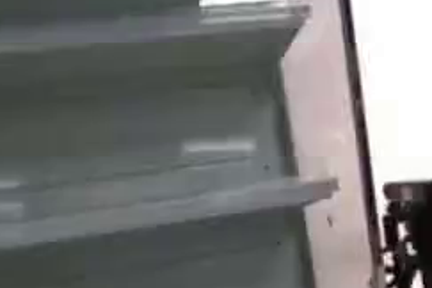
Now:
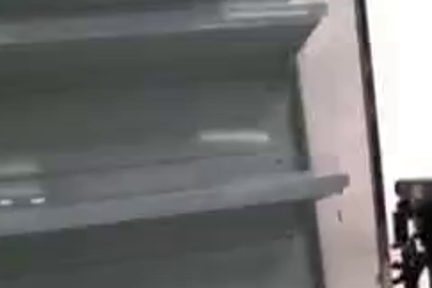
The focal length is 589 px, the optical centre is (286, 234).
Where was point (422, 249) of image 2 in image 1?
[413, 252]
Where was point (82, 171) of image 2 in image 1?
[65, 184]
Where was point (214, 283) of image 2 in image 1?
out of view
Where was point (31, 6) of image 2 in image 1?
[7, 17]
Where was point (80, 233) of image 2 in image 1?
[65, 248]
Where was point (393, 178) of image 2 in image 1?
[382, 181]
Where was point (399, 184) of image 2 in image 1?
[388, 187]
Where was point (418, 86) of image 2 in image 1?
[403, 88]
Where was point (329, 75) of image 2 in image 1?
[314, 79]
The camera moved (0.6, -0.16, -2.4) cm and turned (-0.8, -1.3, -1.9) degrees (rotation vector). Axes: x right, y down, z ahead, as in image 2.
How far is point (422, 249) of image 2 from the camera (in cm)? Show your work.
In image 1: (413, 252)
Lens distortion: small
With the camera's turn undone = (413, 252) rotated by (0.8, 1.3, 1.9) degrees = (426, 248)
Shift in x = 426 - 422 = 4 px, too small to triangulate
Depth by eye: about 141.2 cm
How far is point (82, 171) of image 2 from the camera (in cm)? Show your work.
In image 1: (65, 184)
Lens distortion: small
With the camera's turn undone = (65, 184) rotated by (0.8, 1.3, 1.9) degrees = (82, 169)
Shift in y = 169 - 171 = -2 px, too small to triangulate
Depth by eye: about 143.5 cm
